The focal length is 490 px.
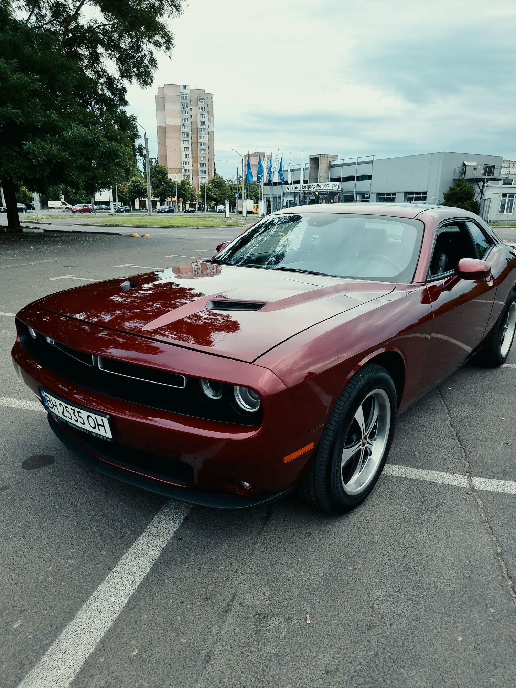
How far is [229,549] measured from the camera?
2.16 meters

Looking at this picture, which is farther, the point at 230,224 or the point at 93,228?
the point at 230,224

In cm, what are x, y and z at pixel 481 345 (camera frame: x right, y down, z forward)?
(191, 1, 414)

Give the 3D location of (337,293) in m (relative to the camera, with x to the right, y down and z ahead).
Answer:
(0.42, -0.27, 2.59)

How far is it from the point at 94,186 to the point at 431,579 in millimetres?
17702

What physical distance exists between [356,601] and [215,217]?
173 feet

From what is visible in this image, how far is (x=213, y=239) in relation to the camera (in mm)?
19641

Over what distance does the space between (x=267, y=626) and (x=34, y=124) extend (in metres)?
15.2

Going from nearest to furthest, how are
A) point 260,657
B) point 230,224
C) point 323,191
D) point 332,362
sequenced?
point 260,657 → point 332,362 → point 230,224 → point 323,191

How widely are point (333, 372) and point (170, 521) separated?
1.10 meters

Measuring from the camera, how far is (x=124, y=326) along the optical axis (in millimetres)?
2174

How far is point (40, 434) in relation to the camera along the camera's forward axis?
3193 millimetres

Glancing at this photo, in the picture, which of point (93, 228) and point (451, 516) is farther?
point (93, 228)

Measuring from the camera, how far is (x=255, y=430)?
71.1 inches

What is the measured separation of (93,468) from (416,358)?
1772mm

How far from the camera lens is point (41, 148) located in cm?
1352

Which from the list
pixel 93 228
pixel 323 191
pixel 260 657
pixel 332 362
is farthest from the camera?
pixel 323 191

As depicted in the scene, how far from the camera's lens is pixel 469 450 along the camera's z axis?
3123 mm

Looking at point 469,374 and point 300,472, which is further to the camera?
point 469,374

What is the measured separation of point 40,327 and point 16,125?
1437 cm

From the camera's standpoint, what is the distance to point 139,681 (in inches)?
61.2

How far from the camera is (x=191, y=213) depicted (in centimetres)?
7650

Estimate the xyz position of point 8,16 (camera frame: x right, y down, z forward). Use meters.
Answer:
(-7.53, -9.87, 14.61)
